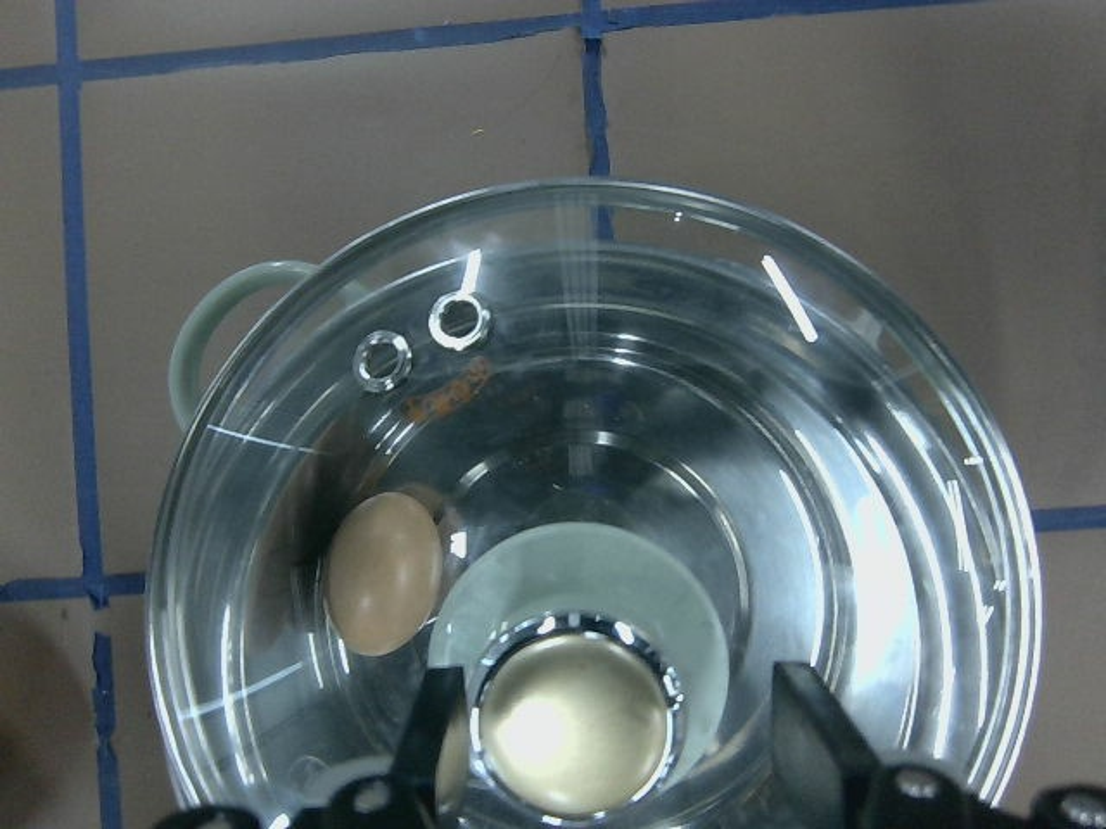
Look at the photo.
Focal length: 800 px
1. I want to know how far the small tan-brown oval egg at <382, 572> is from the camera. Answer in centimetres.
Estimated at 28.2 cm.
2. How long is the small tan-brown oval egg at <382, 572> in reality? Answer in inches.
I'd put the small tan-brown oval egg at <382, 572> at 2.2 in.
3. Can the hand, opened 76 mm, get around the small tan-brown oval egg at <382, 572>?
Yes.
